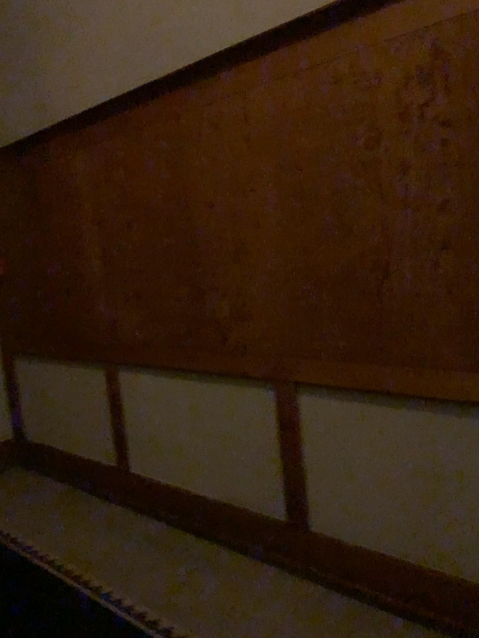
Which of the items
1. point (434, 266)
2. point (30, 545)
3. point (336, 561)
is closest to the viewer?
point (434, 266)

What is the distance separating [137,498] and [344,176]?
86.1 inches

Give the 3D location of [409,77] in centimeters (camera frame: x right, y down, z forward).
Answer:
(55, -76, 174)

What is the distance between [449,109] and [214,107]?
1021mm

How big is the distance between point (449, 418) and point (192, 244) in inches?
53.1

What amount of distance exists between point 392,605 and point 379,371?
0.91 m

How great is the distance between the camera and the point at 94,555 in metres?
2.65

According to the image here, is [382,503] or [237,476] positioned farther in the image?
[237,476]

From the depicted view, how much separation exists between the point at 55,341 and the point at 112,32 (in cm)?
188

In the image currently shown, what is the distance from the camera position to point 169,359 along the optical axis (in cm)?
276

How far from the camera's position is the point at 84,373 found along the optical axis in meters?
3.35

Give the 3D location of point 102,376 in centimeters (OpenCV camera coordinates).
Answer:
(-82, 39, 321)

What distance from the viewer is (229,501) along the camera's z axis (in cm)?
264

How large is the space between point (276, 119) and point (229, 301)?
799mm

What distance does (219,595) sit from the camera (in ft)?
7.39

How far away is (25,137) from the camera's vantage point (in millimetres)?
3398

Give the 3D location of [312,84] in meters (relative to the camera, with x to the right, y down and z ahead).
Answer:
(0.27, -0.84, 1.98)

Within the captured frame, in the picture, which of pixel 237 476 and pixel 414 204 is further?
pixel 237 476

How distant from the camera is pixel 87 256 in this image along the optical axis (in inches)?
122

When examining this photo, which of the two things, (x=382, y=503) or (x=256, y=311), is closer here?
(x=382, y=503)

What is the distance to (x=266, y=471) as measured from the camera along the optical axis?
2453 mm

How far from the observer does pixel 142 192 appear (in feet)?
8.83

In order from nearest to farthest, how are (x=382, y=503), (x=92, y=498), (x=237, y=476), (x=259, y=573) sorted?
(x=382, y=503) → (x=259, y=573) → (x=237, y=476) → (x=92, y=498)
